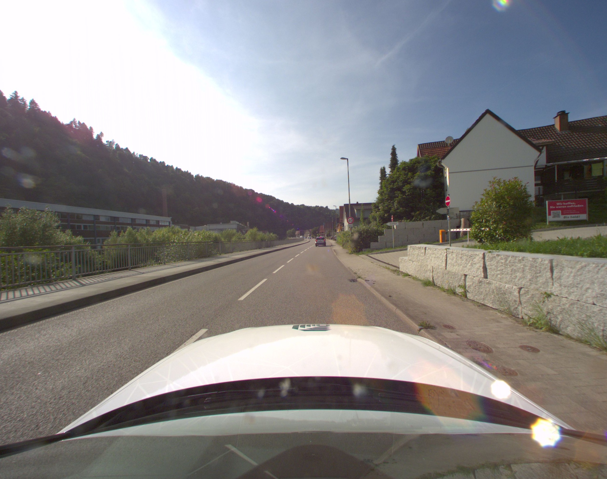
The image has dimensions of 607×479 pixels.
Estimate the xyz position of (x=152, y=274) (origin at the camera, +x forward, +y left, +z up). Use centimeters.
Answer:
(921, 592, -136)

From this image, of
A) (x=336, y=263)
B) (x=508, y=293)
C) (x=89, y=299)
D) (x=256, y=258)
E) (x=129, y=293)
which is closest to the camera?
(x=508, y=293)

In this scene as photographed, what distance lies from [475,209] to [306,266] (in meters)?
7.85

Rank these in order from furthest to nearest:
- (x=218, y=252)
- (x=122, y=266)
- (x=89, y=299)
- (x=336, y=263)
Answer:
(x=218, y=252) > (x=336, y=263) > (x=122, y=266) > (x=89, y=299)

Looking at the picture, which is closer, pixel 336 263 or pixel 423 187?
pixel 336 263

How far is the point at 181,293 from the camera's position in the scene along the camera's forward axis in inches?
261

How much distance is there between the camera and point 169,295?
21.3 ft

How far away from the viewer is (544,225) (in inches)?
563

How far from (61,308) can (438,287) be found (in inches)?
348

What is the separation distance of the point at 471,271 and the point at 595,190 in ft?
74.1

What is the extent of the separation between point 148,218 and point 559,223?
310 ft

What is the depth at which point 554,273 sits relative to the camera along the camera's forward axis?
10.3 ft

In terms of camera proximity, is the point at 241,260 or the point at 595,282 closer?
the point at 595,282

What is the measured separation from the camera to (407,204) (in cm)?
2012

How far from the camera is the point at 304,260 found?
15930 millimetres

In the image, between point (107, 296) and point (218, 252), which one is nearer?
point (107, 296)

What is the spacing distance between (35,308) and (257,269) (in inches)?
293

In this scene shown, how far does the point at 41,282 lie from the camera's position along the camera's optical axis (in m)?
8.38

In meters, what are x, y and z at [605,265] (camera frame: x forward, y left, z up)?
(2.59, -3.51, -0.30)

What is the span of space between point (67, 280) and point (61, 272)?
1.18 feet

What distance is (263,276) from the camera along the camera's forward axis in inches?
366

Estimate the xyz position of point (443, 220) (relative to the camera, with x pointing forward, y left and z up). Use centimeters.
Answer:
(1704, -1055, 138)

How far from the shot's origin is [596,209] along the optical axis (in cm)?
1483
